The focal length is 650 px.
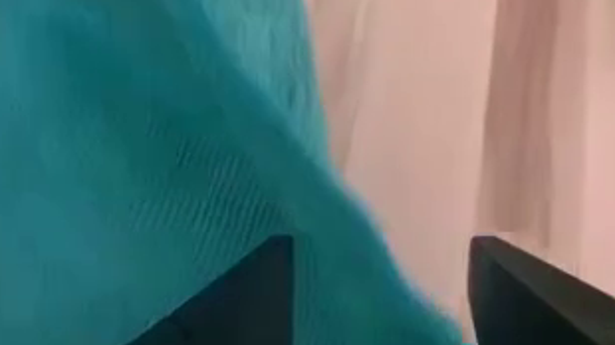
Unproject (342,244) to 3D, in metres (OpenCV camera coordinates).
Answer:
(0.008, 0.017, 0.154)

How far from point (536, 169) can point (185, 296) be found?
12.4 centimetres

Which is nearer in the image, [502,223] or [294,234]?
[294,234]

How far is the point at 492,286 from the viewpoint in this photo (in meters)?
0.092

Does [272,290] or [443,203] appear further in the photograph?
[443,203]

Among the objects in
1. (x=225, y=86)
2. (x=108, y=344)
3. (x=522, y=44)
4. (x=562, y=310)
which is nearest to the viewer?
(x=562, y=310)

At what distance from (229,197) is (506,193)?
0.305 feet

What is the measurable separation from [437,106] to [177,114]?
0.083 meters

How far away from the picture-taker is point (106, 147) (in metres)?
0.144

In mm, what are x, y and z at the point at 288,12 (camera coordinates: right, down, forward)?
(-5, -43, 173)

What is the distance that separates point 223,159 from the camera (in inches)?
6.01

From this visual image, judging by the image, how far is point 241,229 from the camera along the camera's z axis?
14.9 centimetres

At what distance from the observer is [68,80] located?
145 millimetres

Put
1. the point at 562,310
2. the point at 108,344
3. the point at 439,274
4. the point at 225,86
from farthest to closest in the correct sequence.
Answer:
the point at 439,274 > the point at 225,86 > the point at 108,344 > the point at 562,310

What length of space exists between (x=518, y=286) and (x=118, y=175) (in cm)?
9.3

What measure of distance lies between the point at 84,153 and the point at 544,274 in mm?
100

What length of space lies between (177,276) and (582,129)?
0.154 m

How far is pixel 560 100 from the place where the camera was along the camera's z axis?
0.223m

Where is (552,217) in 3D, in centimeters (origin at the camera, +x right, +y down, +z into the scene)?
(7.8, 1.4, 20.4)

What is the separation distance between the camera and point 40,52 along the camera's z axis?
14.4 centimetres

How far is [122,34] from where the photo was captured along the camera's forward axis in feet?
0.497

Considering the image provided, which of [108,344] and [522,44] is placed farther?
[522,44]

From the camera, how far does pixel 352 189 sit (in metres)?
0.174
